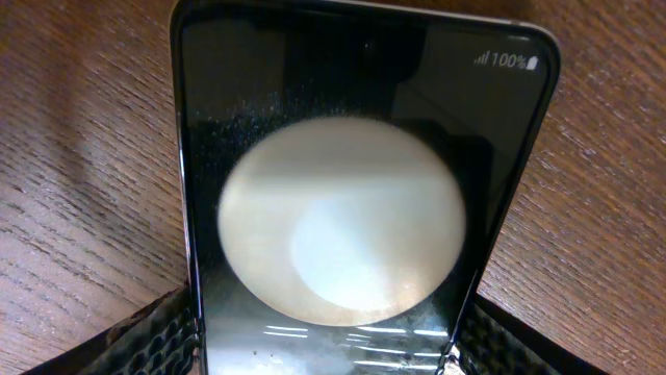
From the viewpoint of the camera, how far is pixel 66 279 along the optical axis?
9.4cm

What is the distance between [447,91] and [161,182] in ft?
0.22

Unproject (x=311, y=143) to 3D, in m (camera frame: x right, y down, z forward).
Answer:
(-0.004, -0.009, 0.065)

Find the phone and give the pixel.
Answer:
[343, 229]

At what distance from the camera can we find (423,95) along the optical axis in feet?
0.21

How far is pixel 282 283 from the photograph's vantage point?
0.08m

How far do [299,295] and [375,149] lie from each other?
3.8cm

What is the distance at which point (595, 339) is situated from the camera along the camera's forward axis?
10.2 centimetres

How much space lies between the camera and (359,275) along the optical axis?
74mm

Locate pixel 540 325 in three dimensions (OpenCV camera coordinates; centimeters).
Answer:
(6.2, 4.1, 10.0)

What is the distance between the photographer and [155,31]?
67 millimetres

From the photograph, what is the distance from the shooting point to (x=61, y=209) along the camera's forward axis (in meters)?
0.09

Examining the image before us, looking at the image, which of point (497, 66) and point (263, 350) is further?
point (263, 350)

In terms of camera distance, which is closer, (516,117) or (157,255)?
(516,117)

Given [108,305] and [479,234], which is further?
[108,305]

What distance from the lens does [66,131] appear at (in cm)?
7.6

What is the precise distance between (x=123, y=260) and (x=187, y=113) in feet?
0.17

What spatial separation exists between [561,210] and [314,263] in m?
0.06
